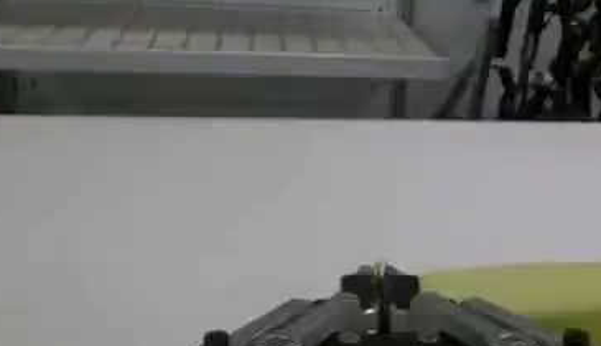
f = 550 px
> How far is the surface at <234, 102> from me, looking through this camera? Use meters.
Its depth is about 1.329 m.
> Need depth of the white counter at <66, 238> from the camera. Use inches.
About 13.3 in.
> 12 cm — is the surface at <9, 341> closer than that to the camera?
no
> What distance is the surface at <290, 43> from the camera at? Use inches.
It's about 40.0 in away.
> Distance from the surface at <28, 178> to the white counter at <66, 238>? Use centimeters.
Close to 8.6 cm.
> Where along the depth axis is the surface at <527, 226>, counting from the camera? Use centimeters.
Estimated at 36.7 cm.
